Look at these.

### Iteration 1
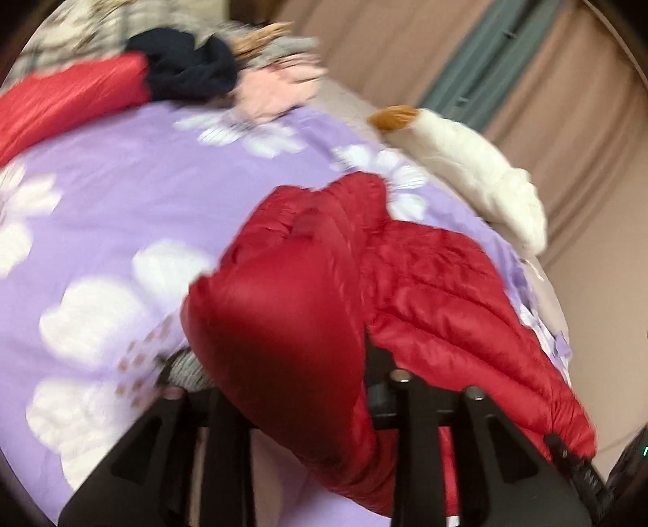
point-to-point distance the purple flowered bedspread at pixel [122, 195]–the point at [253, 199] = 16.0cm.
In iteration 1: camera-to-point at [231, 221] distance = 24.6cm.
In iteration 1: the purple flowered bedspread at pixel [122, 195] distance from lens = 19.2cm.

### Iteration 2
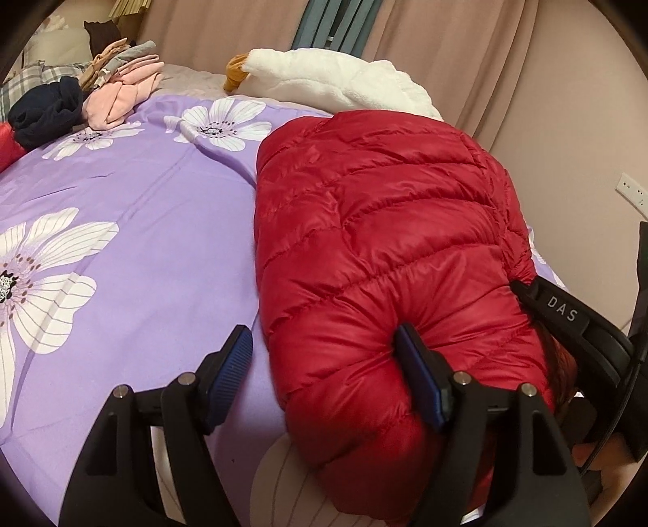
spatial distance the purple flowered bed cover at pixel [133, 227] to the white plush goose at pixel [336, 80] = 53.6cm.

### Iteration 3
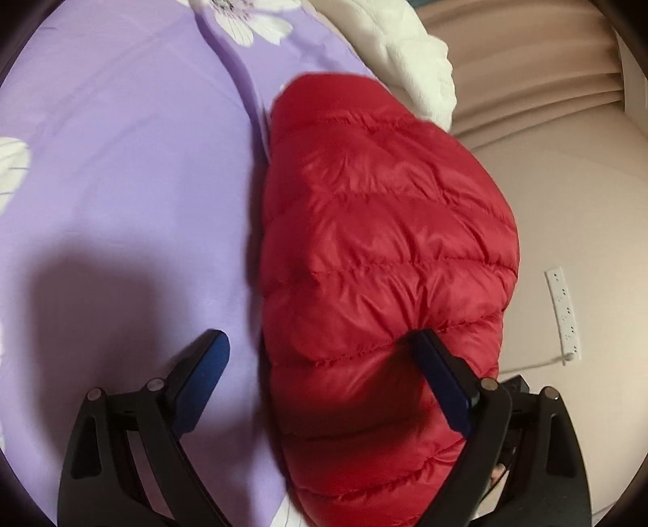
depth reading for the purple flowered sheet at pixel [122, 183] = 9.5cm.
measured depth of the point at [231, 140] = 16.6cm.
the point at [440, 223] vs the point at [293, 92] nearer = The point at [440, 223].

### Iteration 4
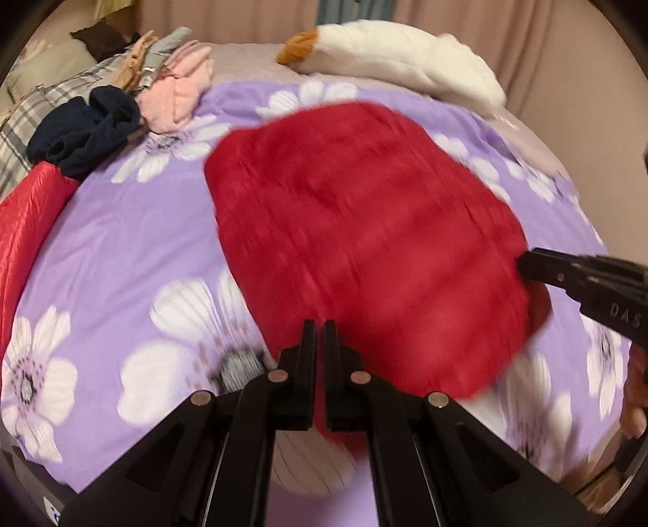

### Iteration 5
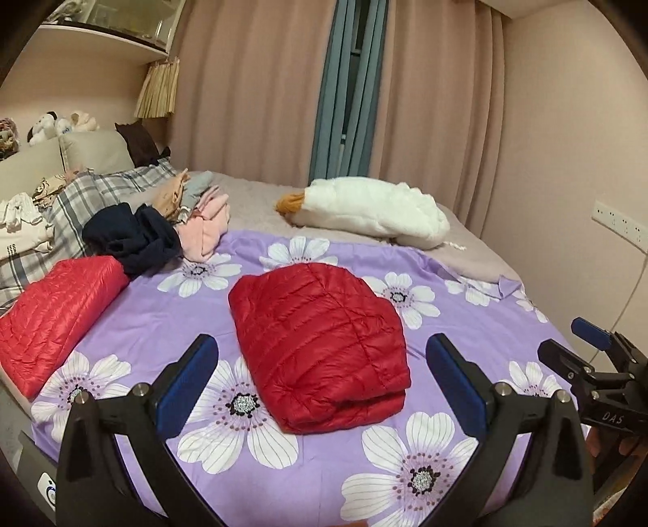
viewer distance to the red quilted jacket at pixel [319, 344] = 33.4cm.
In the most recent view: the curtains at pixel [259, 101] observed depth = 123.2cm.
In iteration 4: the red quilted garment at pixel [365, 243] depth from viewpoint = 13.8cm.
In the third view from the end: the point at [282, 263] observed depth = 11.7cm.
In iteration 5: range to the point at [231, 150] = 137.7cm.
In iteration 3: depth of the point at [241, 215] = 15.9cm.
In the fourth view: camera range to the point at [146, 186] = 30.5cm.
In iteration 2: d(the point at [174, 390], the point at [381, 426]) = 7.4cm.
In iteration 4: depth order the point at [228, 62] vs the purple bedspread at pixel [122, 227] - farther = The point at [228, 62].
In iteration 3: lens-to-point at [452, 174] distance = 12.2cm.
